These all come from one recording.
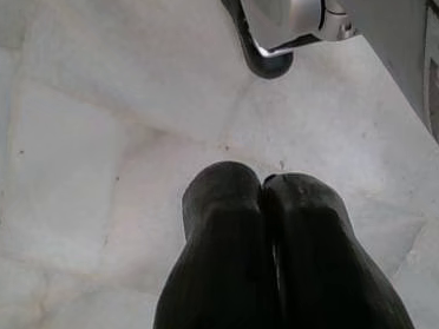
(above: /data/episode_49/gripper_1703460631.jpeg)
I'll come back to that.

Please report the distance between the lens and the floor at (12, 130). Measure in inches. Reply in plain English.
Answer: The floor at (12, 130) is at a depth of 24.2 in.
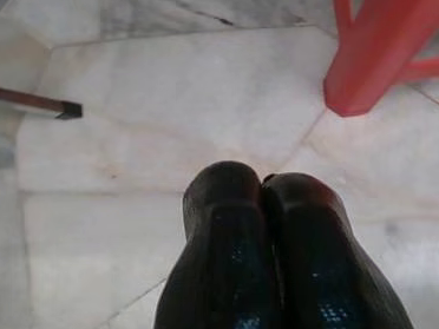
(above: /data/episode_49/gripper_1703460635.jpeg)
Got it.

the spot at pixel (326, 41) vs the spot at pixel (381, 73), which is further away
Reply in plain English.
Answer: Of the spot at pixel (326, 41) and the spot at pixel (381, 73), the camera is farther from the spot at pixel (326, 41).
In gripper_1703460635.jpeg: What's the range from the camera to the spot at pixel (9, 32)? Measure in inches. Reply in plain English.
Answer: The spot at pixel (9, 32) has a depth from the camera of 30.1 in.
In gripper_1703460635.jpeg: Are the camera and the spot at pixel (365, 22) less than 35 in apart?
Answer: Yes
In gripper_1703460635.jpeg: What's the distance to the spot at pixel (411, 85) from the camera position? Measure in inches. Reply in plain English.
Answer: The image puts the spot at pixel (411, 85) at a depth of 27.6 in.
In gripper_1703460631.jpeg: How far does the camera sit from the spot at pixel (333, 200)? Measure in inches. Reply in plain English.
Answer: The camera sees the spot at pixel (333, 200) at a depth of 3.5 in.
